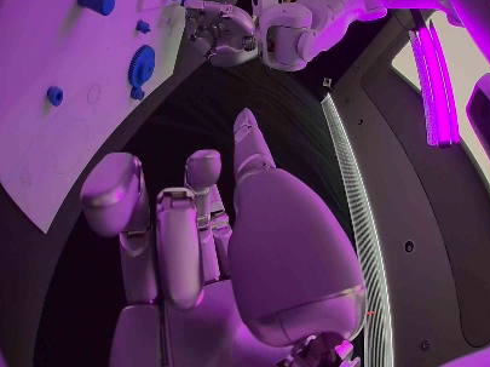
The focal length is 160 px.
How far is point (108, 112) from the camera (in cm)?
19.1
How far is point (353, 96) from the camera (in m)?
2.029
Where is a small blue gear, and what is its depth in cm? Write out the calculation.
Position in the image: (142, 68)
Edges: (134, 88), (148, 46)
Apparent size = √((148 − 134)² + (88 − 46)²) = 44 px
True size ≈ 6.0 cm
Distance = focal length × true size ÷ apparent size = 160 × 6.0 ÷ 44 = 21.8 cm
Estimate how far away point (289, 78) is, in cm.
235.6
